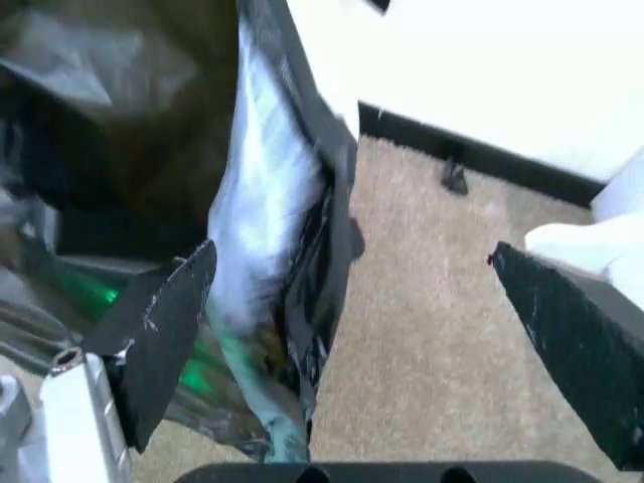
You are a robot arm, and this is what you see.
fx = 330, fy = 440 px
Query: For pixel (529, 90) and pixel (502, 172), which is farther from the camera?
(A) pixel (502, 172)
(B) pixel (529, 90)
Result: (A)
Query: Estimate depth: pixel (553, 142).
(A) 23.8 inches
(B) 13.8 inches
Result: (A)
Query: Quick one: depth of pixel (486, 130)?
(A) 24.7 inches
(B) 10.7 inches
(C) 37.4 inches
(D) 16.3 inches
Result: (A)
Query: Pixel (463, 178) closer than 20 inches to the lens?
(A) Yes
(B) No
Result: (B)
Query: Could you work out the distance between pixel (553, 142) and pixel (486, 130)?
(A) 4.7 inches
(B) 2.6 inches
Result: (A)
